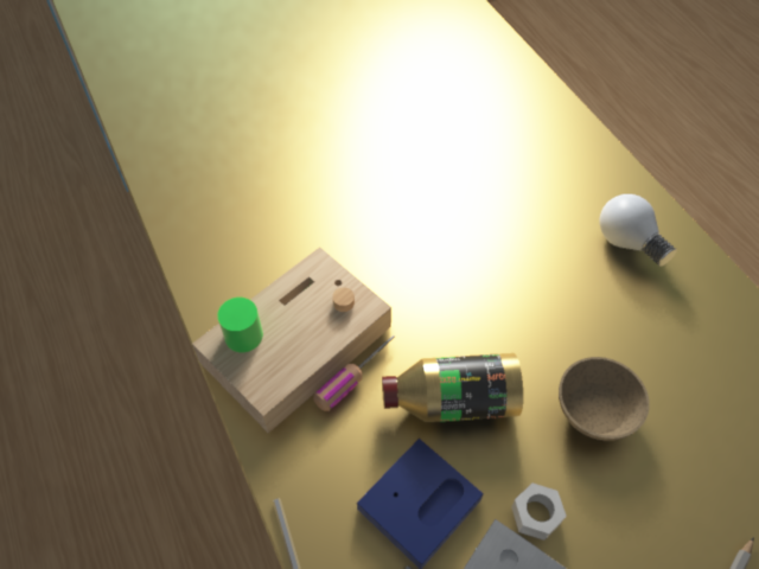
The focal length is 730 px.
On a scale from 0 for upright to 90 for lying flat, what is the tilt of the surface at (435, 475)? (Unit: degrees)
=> 89
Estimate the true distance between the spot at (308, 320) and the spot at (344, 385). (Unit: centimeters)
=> 7
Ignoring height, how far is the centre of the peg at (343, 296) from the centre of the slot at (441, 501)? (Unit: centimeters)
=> 21
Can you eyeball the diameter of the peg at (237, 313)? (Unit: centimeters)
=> 4
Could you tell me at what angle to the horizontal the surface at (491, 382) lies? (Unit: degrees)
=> 19
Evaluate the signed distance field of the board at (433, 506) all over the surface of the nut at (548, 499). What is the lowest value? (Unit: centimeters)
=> 3
